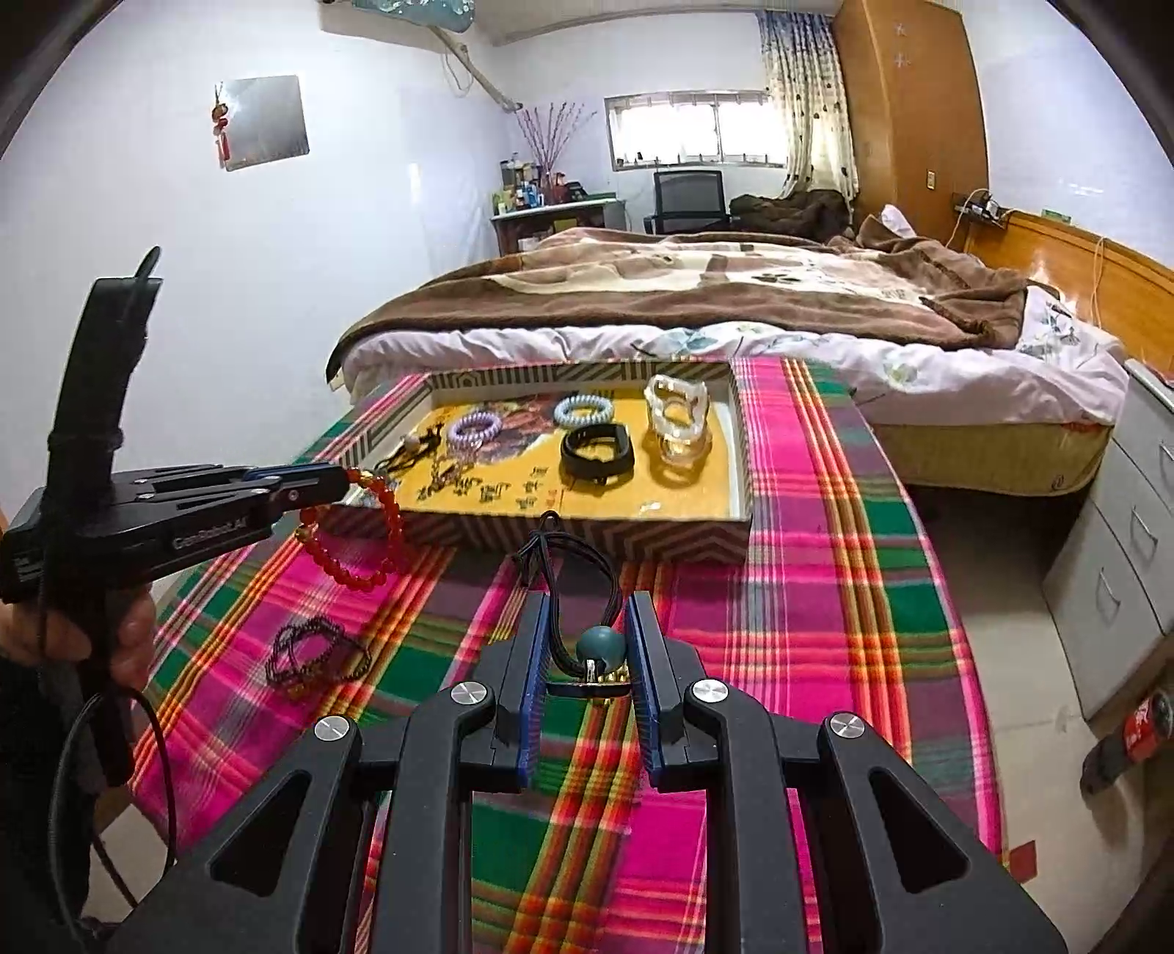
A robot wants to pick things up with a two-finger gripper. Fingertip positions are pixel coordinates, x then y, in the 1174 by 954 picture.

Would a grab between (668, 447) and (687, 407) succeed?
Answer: No

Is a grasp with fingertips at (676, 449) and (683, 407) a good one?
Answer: No

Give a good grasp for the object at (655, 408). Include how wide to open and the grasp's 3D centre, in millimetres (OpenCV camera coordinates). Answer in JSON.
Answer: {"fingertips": [[637, 429], [718, 420]], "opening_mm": 66, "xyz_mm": [75, -53, 348]}

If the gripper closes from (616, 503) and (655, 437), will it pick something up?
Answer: No

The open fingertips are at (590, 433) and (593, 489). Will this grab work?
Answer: Yes

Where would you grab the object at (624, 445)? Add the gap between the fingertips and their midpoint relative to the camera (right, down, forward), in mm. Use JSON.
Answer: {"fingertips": [[553, 447], [638, 484]], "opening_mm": 90, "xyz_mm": [6, -22, 342]}

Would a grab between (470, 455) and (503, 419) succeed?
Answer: Yes

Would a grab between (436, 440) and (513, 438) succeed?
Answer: No

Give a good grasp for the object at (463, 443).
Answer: [[466, 462], [500, 412]]

